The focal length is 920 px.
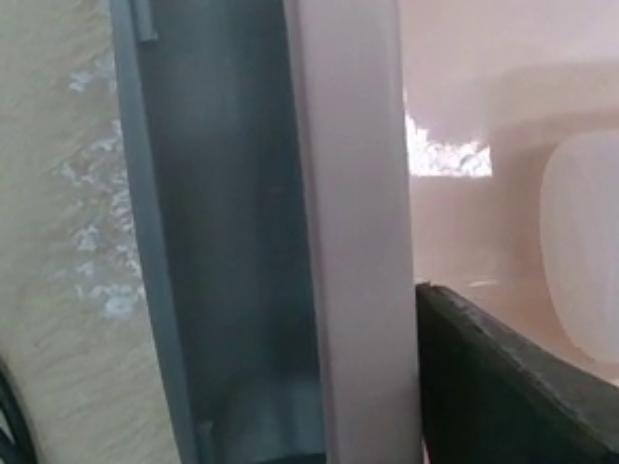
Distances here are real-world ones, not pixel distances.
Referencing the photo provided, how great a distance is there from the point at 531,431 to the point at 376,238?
28mm

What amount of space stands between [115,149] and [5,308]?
0.06 m

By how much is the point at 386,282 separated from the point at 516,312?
0.18m

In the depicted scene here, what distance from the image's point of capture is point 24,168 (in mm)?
259

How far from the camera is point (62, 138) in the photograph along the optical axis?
257 millimetres

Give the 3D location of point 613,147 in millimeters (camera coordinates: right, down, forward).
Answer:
(81, -23, 254)

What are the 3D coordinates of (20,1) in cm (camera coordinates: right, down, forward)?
(-8.0, -6.3, 24.0)

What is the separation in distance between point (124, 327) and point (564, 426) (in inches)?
8.19

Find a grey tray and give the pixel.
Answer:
(221, 227)

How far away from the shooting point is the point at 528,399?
9.9 centimetres

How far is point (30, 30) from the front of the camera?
24.4 centimetres

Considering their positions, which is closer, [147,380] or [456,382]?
[456,382]

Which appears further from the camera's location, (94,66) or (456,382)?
(94,66)

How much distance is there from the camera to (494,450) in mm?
110

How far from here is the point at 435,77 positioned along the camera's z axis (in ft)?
0.84

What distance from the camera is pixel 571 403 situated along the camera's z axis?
0.10 m

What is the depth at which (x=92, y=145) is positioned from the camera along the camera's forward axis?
0.847 feet
